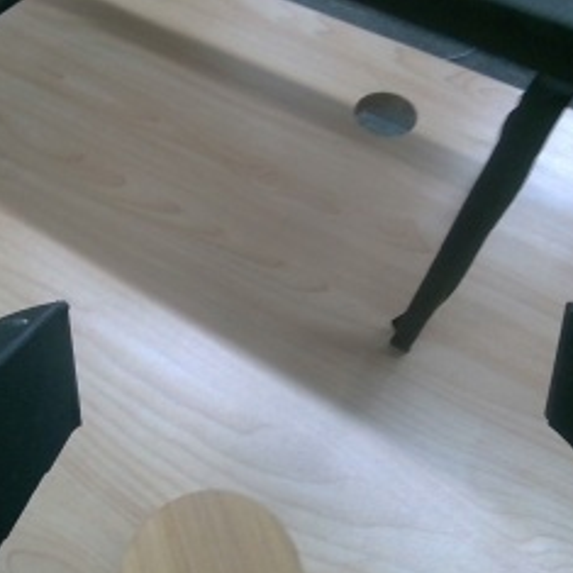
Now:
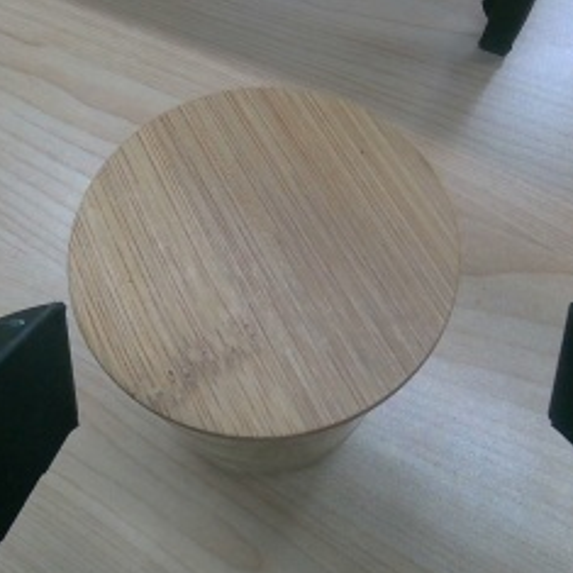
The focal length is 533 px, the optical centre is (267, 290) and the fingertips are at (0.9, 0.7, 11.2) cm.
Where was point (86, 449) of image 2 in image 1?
out of view
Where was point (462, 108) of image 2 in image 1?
[371, 393]
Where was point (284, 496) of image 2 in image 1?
out of view
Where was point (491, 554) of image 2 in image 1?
out of view
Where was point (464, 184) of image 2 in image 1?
[364, 454]
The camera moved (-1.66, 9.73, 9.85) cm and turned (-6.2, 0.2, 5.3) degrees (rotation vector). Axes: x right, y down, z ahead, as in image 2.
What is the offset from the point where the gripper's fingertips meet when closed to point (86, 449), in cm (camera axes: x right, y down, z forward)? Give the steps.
In image 1: out of view, so can't triangulate
Depth by eye: about 18.9 cm
Right of the camera = (x - centre x) * depth / focal length = (86 - 267) * 18.9 / 533 = -6.4 cm
Down from the camera = (y - centre y) * depth / focal length = (449 - 290) * 18.9 / 533 = 5.6 cm
From the fingertips = (right, down, depth) - fingertips = (-6.4, 5.6, 18.9) - (0.9, 0.7, 11.2) = (-7.3, 4.9, 7.7) cm
Would closing now pinch that exact spot? no
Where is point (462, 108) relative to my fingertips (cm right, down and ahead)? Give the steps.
In image 1: (371, 393)
Lens distortion: small
Without the rotation = (371, 393) rotated by (6.2, -0.2, -5.3) degrees = (374, 324)
Disparity in y = 324 - 108 = 216 px
Pixels from centre = 324 - 290 = 34 px
Depth = (focal length * move down - pixels from centre * move ahead) / disparity = (533 * 9.73 - 34 * 9.85) / 216 = (5186.09 - 334.9) / 216 = 4851.19 / 216 = 22.5 cm
Right of the camera = (x - centre x) * depth / focal length = (462 - 267) * 22.5 / 533 = 8.2 cm
Down from the camera = (y - centre y) * depth / focal length = (108 - 290) * 22.5 / 533 = -7.7 cm
From the fingertips = (right, down, depth) - fingertips = (8.2, -7.7, 22.5) - (0.9, 0.7, 11.2) = (7.3, -8.4, 11.3) cm
Would closing now pinch that exact spot? no
